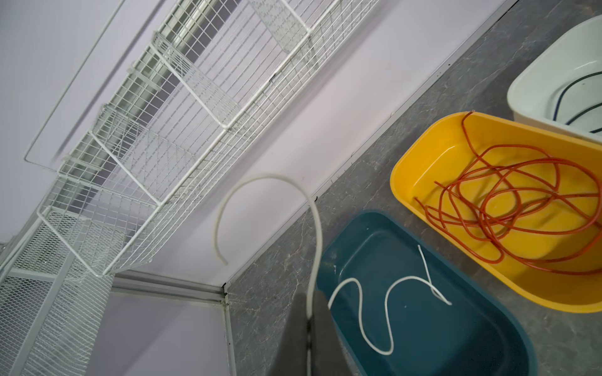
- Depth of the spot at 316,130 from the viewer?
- 461 millimeters
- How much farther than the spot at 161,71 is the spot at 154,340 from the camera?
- 150 millimeters
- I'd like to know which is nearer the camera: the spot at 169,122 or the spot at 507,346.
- The spot at 507,346
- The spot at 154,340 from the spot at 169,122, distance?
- 417 millimeters
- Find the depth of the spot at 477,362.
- 246 millimeters
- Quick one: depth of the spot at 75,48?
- 259 millimeters
